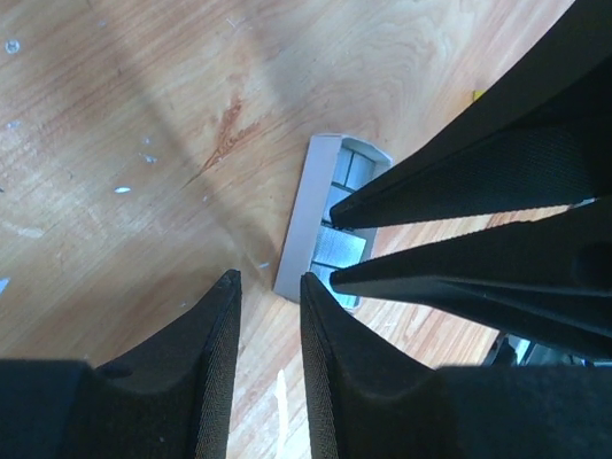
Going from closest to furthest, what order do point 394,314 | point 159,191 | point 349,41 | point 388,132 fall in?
point 159,191 < point 349,41 < point 388,132 < point 394,314

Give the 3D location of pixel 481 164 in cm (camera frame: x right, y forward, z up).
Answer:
(4.3, 12.6, 1.6)

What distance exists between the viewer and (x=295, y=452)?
0.18 meters

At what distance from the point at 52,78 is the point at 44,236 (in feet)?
0.12

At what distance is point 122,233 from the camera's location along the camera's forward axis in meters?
0.12

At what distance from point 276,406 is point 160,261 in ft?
0.24

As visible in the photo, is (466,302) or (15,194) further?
(466,302)

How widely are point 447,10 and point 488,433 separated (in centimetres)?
21.8

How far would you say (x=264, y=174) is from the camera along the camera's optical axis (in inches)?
6.11

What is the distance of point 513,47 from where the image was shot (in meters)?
0.26

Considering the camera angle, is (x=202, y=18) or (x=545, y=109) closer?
(x=545, y=109)

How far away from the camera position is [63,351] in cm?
11.7

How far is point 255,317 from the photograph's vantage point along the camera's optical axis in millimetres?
161

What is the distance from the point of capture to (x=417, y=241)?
0.23 m

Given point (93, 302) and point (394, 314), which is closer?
point (93, 302)

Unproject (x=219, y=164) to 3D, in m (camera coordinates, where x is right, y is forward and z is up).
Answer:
(-0.025, 0.143, 0.019)

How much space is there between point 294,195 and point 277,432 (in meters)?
0.08

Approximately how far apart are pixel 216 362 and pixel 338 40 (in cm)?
12.8

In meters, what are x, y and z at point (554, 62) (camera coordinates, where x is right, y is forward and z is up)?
(0.050, 0.103, 0.034)

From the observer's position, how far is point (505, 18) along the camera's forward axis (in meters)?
0.25

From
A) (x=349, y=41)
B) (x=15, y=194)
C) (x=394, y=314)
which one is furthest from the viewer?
(x=394, y=314)

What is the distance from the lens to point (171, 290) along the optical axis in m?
0.14

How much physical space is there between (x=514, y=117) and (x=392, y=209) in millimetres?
49
